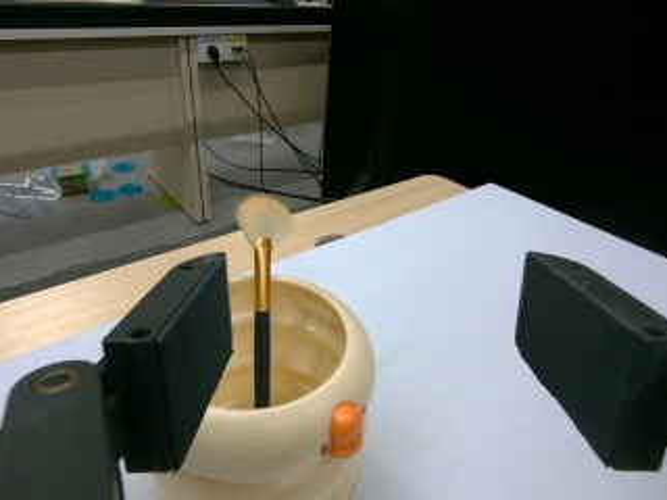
depth reading for the cup at (x=299, y=415): 159 mm.
the spot at pixel (x=190, y=269) depth value: 91 mm.
the spot at pixel (x=115, y=153) depth: 1430 mm.
the spot at pixel (x=517, y=184) to the cup at (x=299, y=415) dist: 1058 mm.
estimated depth of the spot at pixel (x=517, y=184): 1087 mm.
